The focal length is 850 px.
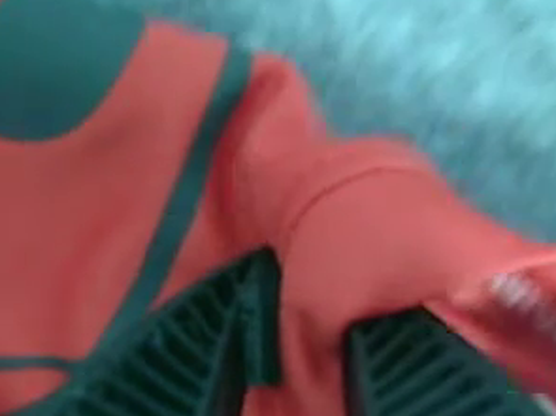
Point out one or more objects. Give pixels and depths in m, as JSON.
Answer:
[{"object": "red shirt", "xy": [10, 123], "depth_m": 0.134}]

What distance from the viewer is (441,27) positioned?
129 millimetres

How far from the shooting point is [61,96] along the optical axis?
0.13 metres

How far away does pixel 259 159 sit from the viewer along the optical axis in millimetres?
125

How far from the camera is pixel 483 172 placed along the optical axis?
0.13m

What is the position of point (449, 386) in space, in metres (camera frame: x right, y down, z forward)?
(0.019, 0.020, 0.098)

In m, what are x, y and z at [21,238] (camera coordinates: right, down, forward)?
(-0.039, 0.004, 0.138)

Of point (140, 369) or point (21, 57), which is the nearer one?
point (140, 369)

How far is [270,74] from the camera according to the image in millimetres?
127

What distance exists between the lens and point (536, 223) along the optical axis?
13.1 cm

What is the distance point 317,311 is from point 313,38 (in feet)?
0.14

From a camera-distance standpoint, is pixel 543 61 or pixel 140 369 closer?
pixel 140 369

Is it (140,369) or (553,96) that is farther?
(553,96)

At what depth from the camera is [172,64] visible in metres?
0.13

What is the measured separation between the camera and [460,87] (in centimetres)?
13.0

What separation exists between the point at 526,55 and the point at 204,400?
70mm

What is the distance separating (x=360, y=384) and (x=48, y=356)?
58 millimetres

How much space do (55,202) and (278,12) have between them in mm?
45
